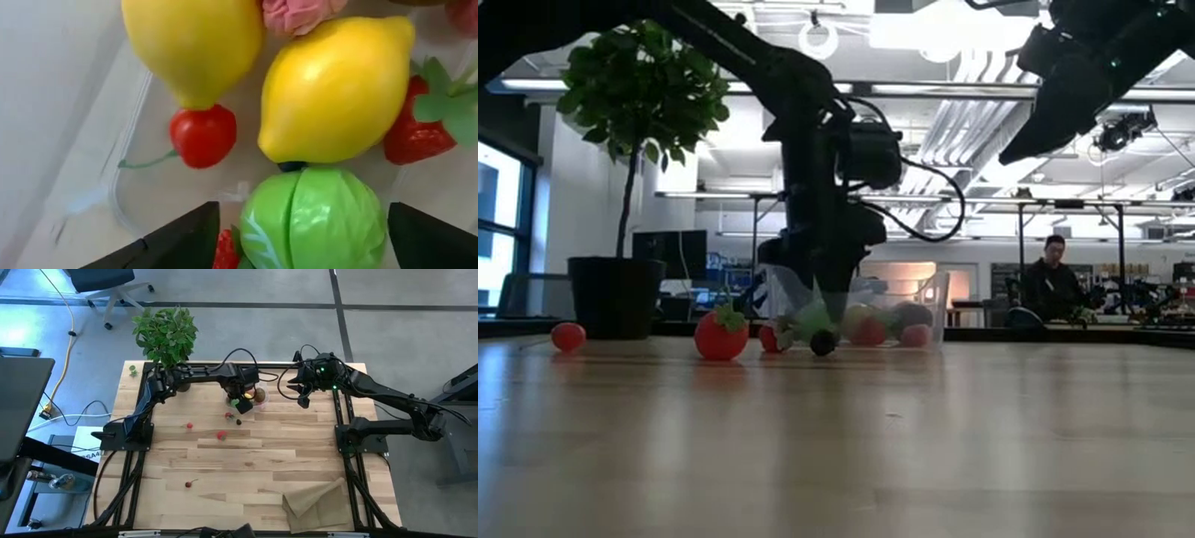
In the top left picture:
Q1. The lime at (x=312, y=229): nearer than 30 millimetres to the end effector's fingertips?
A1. Yep.

